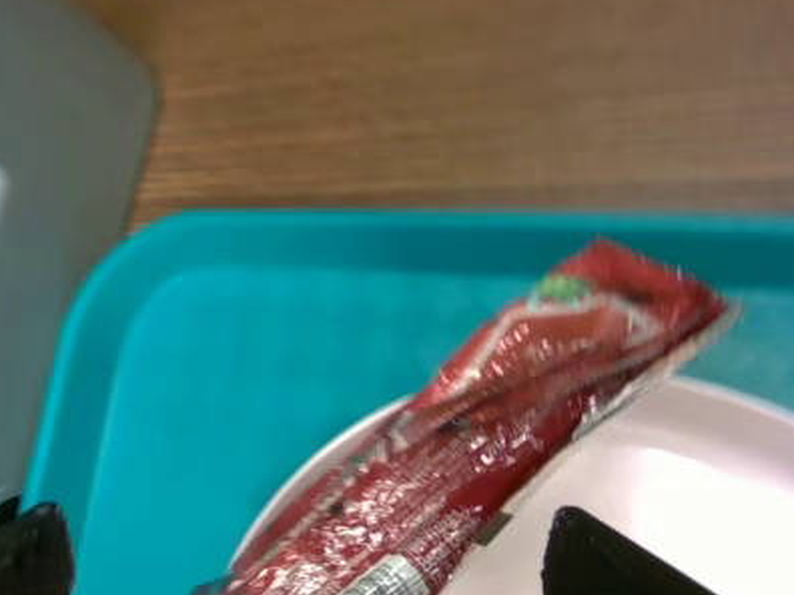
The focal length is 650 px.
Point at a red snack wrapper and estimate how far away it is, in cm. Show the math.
Location: (347, 563)
Opposite edges: (388, 418), (486, 521)
Span in the image = √((486 - 388)² + (521 - 418)²) = 142 px
Physical span ≈ 2.9 cm
Distance = focal length · physical span / span in the image = 650 · 2.9 / 142 = 13.3 cm
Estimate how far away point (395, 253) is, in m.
0.193
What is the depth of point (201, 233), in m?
0.211
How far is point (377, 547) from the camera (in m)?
0.135
